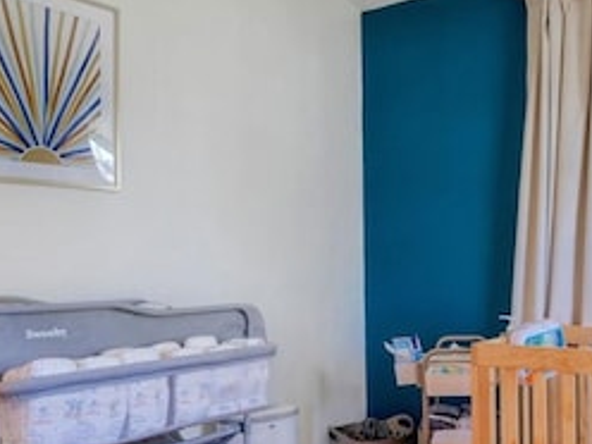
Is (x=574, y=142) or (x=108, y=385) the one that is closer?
(x=108, y=385)

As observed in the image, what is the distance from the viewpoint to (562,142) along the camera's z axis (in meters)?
2.51

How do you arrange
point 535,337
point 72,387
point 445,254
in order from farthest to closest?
1. point 445,254
2. point 535,337
3. point 72,387

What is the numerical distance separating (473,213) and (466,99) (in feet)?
1.73

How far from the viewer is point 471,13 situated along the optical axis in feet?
9.75

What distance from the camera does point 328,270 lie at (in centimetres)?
314

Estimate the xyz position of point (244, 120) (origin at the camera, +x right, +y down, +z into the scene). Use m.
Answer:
(-0.18, -0.41, 2.84)

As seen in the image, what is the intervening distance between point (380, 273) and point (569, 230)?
3.46 ft

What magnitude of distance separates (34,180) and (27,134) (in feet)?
0.45

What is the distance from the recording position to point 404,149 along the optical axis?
3.19 m

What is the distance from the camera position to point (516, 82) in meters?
2.80

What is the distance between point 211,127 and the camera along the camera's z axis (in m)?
2.73

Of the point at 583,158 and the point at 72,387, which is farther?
the point at 583,158

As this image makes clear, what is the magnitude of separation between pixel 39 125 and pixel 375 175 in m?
1.56

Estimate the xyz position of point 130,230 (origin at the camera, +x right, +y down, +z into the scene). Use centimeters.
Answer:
(-54, 4, 246)

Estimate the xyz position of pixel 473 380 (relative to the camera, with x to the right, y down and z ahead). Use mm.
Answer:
(568, 505, 2003)

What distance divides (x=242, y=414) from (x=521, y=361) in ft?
2.75

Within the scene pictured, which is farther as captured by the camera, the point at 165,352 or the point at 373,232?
the point at 373,232

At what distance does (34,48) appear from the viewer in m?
2.26

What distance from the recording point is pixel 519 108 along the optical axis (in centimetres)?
279

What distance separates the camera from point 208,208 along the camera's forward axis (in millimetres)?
2697

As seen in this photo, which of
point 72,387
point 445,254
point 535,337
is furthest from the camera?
point 445,254

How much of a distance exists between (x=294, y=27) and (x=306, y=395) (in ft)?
5.38
